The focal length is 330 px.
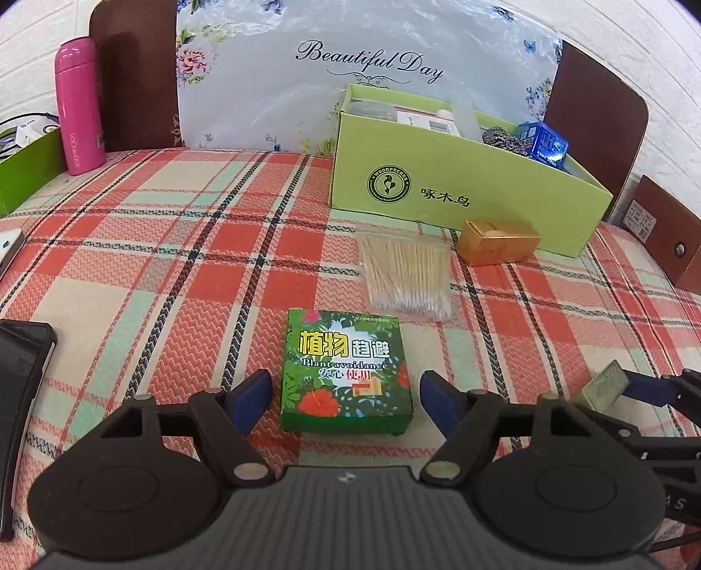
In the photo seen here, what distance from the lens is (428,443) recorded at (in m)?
0.143

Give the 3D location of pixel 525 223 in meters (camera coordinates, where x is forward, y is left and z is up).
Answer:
(0.263, -0.166, 0.067)

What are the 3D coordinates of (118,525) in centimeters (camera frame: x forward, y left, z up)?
(3.6, 4.0, -4.0)

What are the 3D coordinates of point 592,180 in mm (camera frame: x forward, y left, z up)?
(258, -263, 124)

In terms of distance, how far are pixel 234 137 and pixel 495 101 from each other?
1.105ft

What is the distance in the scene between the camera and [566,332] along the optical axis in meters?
0.213

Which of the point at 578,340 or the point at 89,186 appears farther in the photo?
the point at 89,186

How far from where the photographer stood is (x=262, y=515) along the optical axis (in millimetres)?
47

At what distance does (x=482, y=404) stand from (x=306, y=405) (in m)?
0.071

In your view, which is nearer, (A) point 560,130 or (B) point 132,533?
(B) point 132,533

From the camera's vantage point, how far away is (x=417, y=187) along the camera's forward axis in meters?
0.254

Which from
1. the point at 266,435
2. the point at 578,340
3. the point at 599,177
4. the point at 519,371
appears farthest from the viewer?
the point at 599,177

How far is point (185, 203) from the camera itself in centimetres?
25.7

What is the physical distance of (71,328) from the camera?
0.496 feet

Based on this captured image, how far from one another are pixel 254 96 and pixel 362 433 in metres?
0.378

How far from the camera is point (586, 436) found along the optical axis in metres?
0.064

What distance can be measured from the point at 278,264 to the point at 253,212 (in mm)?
68

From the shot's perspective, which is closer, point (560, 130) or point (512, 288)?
point (512, 288)

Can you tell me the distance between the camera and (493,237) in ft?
0.761

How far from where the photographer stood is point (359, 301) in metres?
0.205

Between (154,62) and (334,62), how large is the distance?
0.235 m

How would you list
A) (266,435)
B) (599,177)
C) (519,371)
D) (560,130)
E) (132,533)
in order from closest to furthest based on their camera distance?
(132,533) < (266,435) < (519,371) < (560,130) < (599,177)

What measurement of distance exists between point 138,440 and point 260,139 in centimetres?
39.5
